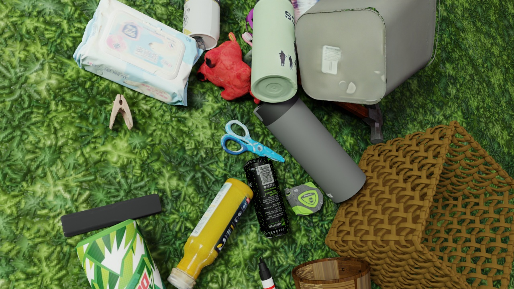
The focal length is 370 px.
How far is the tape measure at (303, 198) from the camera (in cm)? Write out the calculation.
Edge pixels: (288, 202), (322, 193)
Real span across the view ~ 6.6 cm
Span in the image = sqrt((322 - 288)**2 + (202 - 193)**2) = 35 px
Depth = focal length * real span / span in the image = 370 * 6.6 / 35 = 69.8 cm
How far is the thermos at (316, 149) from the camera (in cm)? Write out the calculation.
Edge pixels: (266, 102), (350, 197)
Real span across the view ~ 24.1 cm
Span in the image = sqrt((350 - 266)**2 + (197 - 102)**2) = 127 px
Depth = focal length * real span / span in the image = 370 * 24.1 / 127 = 70.2 cm
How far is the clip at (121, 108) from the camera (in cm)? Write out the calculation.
Edge pixels: (117, 94), (130, 129)
Real span across the view ~ 5.8 cm
Span in the image = sqrt((130 - 117)**2 + (129 - 94)**2) = 37 px
Depth = focal length * real span / span in the image = 370 * 5.8 / 37 = 58.0 cm
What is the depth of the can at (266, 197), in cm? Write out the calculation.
Edge pixels: (256, 158), (277, 236)
Real span across the view ~ 14.2 cm
Span in the image = sqrt((277 - 256)**2 + (236 - 158)**2) = 81 px
Depth = focal length * real span / span in the image = 370 * 14.2 / 81 = 64.9 cm
